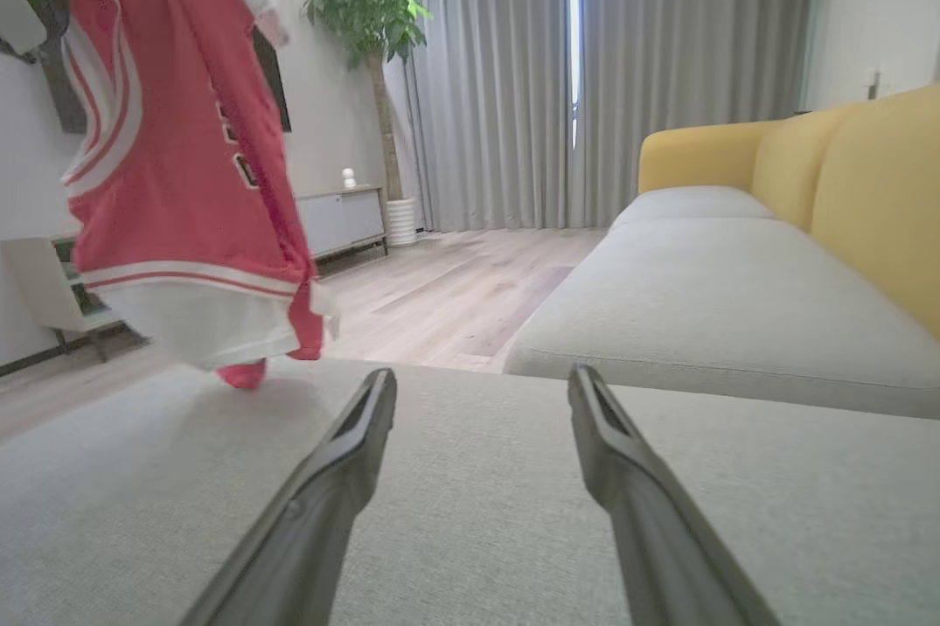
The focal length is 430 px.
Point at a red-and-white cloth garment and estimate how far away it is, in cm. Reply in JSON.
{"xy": [179, 171], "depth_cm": 30.9}
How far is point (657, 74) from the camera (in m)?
3.00
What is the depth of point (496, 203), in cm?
381.7
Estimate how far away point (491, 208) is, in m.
3.85
